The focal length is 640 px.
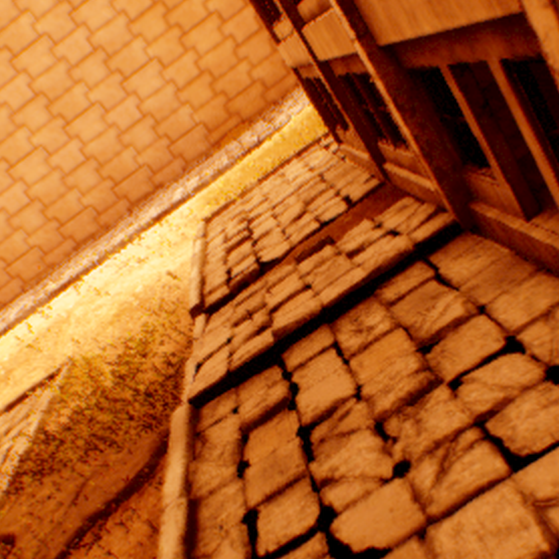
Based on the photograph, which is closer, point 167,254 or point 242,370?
point 242,370

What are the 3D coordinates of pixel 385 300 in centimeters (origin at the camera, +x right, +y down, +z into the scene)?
(150, 34, 903)

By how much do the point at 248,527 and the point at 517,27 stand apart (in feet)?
16.7

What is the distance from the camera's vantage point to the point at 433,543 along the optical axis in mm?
4698

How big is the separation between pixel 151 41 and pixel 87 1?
3.60 meters

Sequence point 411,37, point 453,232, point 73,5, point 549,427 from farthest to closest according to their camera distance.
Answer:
point 73,5 → point 453,232 → point 411,37 → point 549,427

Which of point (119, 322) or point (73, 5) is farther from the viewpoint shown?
point (73, 5)

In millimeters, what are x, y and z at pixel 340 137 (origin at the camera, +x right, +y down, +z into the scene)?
(1742, -3797, 18366)

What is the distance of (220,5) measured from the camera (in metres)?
36.4

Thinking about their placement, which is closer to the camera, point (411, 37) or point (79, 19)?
point (411, 37)

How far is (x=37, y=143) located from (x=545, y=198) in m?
34.4

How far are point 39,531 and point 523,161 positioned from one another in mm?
9510

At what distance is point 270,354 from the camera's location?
9.77m

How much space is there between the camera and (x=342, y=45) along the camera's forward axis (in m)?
10.4

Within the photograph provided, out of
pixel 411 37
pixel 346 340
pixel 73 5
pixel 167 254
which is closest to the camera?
pixel 411 37

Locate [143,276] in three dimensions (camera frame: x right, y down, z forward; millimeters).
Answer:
(-4568, 30, 22279)

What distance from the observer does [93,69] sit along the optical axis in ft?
120

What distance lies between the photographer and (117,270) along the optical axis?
25.2 meters

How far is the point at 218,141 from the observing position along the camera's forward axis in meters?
38.2

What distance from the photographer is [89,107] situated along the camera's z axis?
122ft

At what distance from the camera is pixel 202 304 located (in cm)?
1479

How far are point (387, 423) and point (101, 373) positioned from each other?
42.3ft

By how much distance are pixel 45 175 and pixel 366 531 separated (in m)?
36.1
